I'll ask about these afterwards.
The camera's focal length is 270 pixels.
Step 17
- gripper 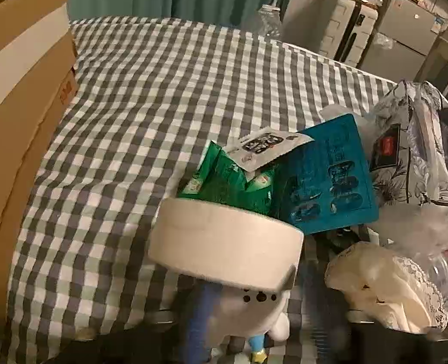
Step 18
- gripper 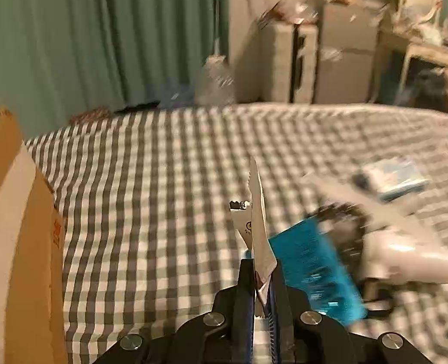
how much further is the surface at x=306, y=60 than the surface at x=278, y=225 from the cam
44.6 inches
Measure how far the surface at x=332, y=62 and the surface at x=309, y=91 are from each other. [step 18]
9.4 inches
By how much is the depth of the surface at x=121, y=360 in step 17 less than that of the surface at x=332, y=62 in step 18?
51.1 inches
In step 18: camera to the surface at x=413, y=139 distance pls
11.6 inches
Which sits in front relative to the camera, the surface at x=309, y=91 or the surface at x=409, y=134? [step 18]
the surface at x=409, y=134
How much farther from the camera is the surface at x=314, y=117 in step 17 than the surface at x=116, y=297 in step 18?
3.3 inches
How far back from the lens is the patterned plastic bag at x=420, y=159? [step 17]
4.8 inches
